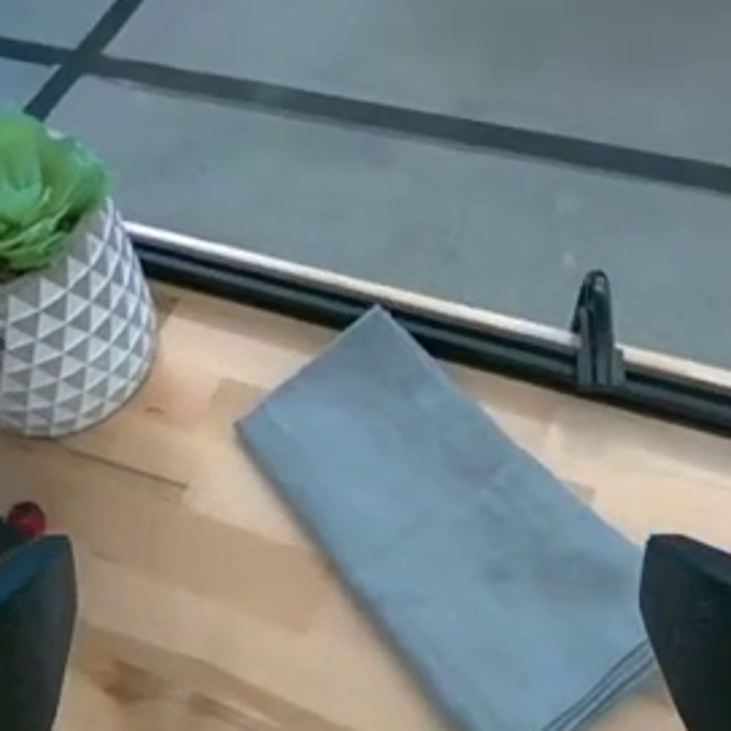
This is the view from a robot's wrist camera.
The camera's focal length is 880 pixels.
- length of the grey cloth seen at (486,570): 23.7 cm
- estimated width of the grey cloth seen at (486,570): 12.0 cm
